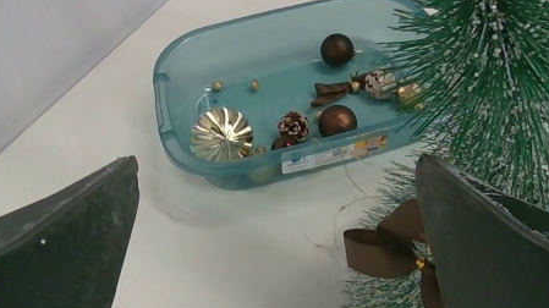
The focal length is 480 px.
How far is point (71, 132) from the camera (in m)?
0.66
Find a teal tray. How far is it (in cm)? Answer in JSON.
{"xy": [270, 48], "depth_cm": 69.0}
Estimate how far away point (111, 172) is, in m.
0.13
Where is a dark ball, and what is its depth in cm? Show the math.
Position in the image: (335, 48)
Endpoints: (321, 57), (351, 42)
Size in pixels = sqrt((351 - 321)^2 + (57 - 42)^2) = 34 px
True size: about 4.6 cm
Distance from the camera = focal length * true size / size in pixels = 480 * 4.6 / 34 = 64.9 cm
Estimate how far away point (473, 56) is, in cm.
14.0
